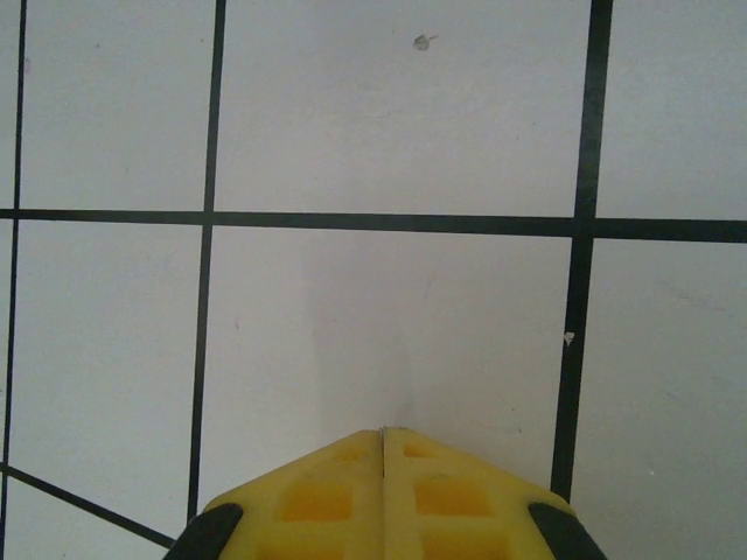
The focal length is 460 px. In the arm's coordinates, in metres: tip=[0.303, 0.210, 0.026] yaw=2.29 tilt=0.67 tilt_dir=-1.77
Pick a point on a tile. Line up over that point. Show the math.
Tile: pixel (346, 119)
Spot straight below the gripper: (411, 436)
Gap right in the picture ≈ -0.014 m
Gap up in the picture ≈ 0.076 m
Picture right, in the arm's axes = (cos(yaw), sin(yaw)) = (cos(2.29), sin(2.29)) = (-0.659, 0.752)
Picture up, in the arm's axes = (-sin(yaw), cos(yaw)) = (-0.752, -0.659)
Move = gap right × picture right + gap up × picture up = -0.014 × (-0.659, 0.752) + 0.076 × (-0.752, -0.659) = (-0.048, -0.061) m
New position = tip + move = (0.303, 0.210) + (-0.048, -0.061) = (0.255, 0.149) m
Distance to move = √((-0.048)² + (-0.061)²) = 0.078 m
Lined up to begin with (within 0.02 m)? 0.078 ≥ 0.02, so no
